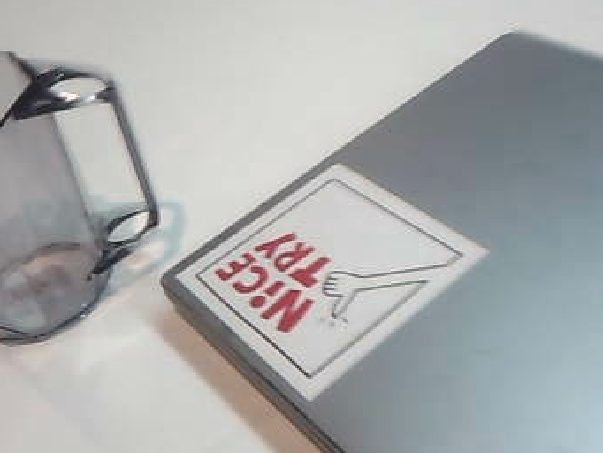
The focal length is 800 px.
Which object lies further away from the lens, the spot at pixel [140, 122] or the spot at pixel [244, 232]?
Answer: The spot at pixel [140, 122]
The white sticker @ [328, 269] closer than the spot at pixel [480, 16]? Reply YES or NO.
Answer: YES
What's the spatial distance between the white sticker @ [328, 269] and the spot at pixel [269, 202] in inches?
Answer: About 2.1 inches
From this vantage point, how far off is the spot at pixel [320, 45] in inches?
Answer: About 19.3 inches
